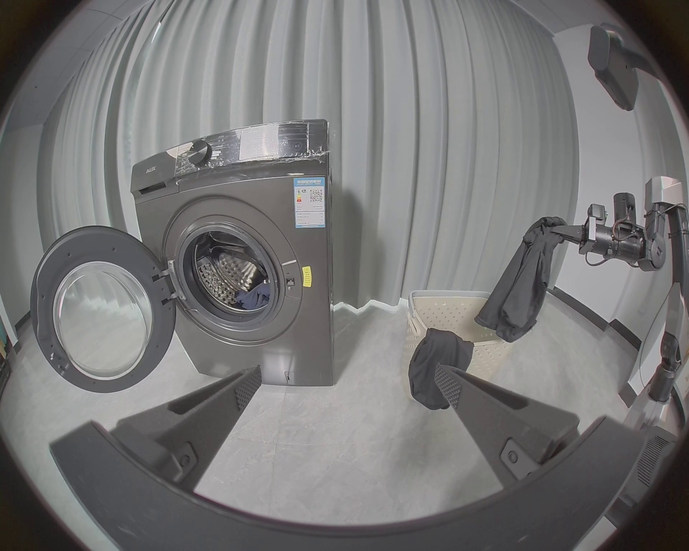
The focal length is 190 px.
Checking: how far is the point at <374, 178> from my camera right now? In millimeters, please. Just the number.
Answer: 893
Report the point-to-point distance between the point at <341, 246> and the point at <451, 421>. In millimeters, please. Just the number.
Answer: 966
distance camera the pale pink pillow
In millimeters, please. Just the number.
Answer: not visible
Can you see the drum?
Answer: yes
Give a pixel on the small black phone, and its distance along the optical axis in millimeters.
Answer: no small black phone in this image
